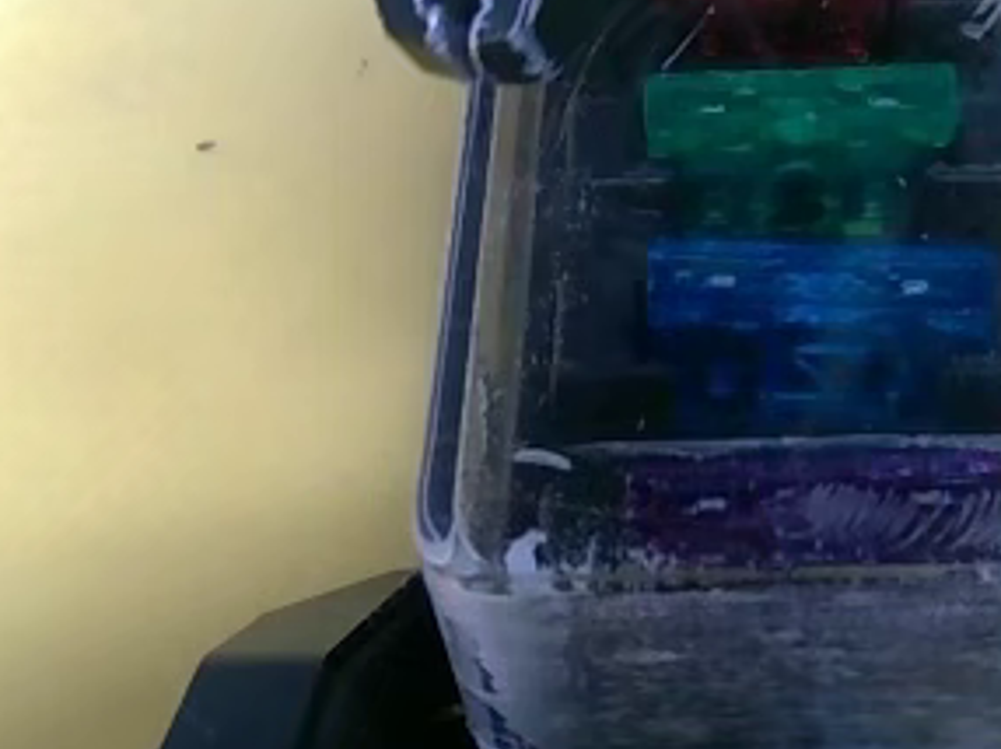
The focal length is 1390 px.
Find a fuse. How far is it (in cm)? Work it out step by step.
Pixel: (831, 120)
Endpoints: (646, 127), (957, 116)
Size in pixels = sqrt((957 - 646)^2 + (127 - 116)^2) = 311 px
True size ≈ 1.9 cm
Depth = focal length * true size / size in pixels = 1390 * 1.9 / 311 = 8.5 cm
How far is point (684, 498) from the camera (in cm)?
6.6
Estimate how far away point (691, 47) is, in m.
0.088
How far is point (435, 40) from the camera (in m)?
0.078
